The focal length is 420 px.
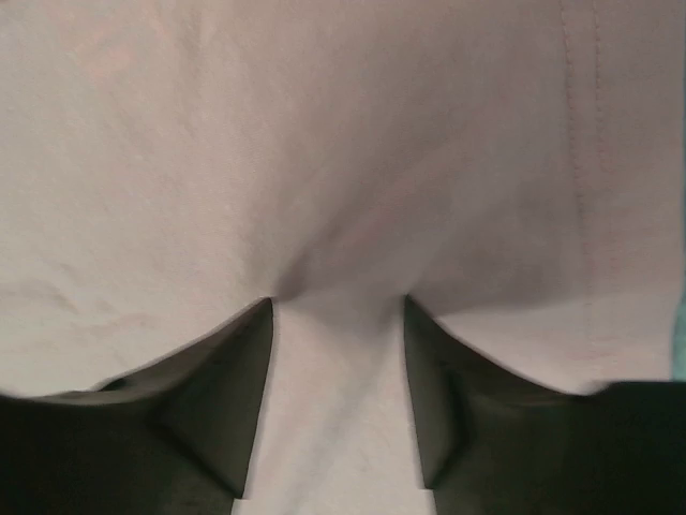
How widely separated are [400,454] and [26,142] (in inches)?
7.59

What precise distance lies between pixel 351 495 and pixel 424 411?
161mm

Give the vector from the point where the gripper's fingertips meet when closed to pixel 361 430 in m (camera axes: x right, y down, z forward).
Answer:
(0.010, 0.061, 0.042)

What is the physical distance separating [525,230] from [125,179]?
5.03 inches

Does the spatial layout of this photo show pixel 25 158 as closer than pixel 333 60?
No

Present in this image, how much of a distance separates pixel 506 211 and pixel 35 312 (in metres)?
0.20

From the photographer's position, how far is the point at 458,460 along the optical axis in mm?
67

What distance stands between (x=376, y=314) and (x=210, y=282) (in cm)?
6.2

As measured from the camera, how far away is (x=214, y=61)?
0.370 feet

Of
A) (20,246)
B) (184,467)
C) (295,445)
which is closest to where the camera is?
(184,467)

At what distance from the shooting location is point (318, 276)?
0.15 meters

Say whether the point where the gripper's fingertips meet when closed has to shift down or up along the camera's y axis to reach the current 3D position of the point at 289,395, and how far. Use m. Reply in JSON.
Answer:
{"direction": "down", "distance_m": 0.043}

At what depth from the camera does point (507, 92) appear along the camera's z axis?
0.349 ft

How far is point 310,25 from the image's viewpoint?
0.10 m

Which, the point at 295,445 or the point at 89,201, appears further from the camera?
the point at 295,445

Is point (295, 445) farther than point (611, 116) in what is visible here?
Yes

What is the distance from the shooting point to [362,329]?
15.7 centimetres

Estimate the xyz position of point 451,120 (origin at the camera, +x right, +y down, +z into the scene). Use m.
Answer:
(0.027, -0.036, 0.112)

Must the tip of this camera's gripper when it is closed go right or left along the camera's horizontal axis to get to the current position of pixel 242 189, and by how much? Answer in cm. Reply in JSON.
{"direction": "left", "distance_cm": 2.9}

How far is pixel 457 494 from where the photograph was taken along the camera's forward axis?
7.3 centimetres

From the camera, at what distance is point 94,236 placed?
15.3 cm

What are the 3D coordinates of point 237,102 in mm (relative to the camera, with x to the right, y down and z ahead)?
(-32, -43, 118)

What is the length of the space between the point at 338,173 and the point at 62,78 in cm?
8.5

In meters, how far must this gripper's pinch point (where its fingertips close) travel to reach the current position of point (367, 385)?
0.04

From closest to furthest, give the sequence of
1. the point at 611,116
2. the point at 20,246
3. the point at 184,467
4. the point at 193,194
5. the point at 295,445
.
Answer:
the point at 184,467
the point at 611,116
the point at 193,194
the point at 20,246
the point at 295,445

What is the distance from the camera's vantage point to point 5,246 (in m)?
0.16

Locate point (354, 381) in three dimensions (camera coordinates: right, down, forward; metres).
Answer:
(0.001, 0.052, 0.174)
